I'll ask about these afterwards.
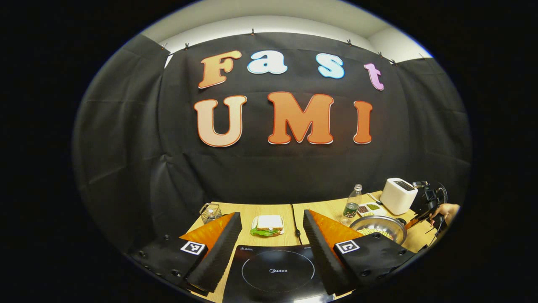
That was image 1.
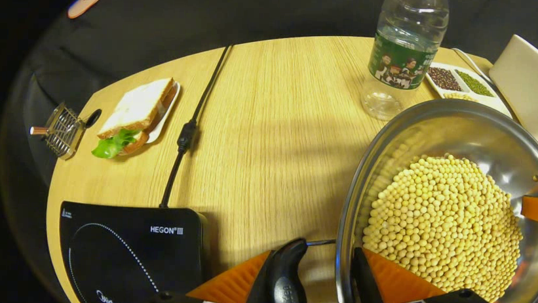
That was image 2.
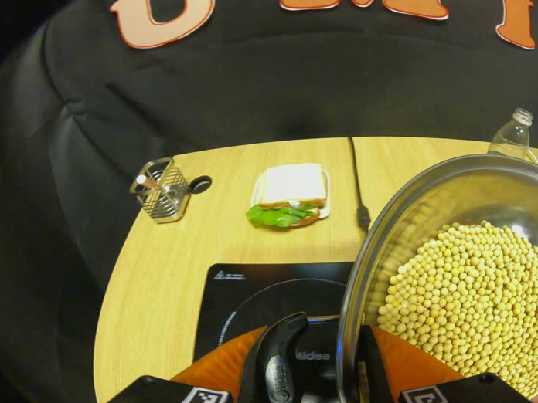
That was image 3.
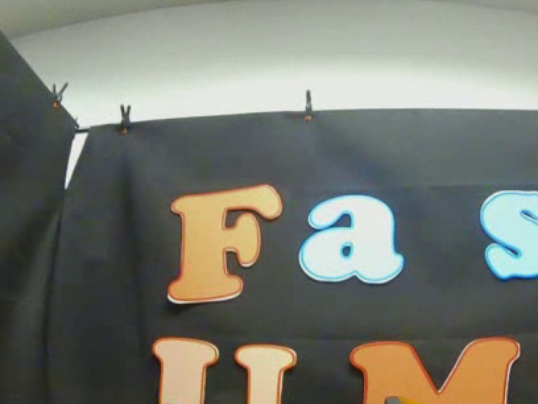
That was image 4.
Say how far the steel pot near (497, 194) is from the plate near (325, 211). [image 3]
0.280 meters
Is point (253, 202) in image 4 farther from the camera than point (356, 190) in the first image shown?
yes
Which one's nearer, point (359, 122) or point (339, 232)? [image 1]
point (339, 232)
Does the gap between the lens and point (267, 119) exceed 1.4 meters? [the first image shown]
no
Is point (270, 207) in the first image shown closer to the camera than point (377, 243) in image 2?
no
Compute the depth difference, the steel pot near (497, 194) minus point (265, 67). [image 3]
-0.293 meters
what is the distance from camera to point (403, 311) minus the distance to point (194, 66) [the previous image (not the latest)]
-0.308 meters
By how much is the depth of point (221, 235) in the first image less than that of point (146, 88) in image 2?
0.197 meters
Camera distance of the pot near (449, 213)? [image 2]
0.128 meters
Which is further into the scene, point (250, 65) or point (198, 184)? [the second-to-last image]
point (198, 184)
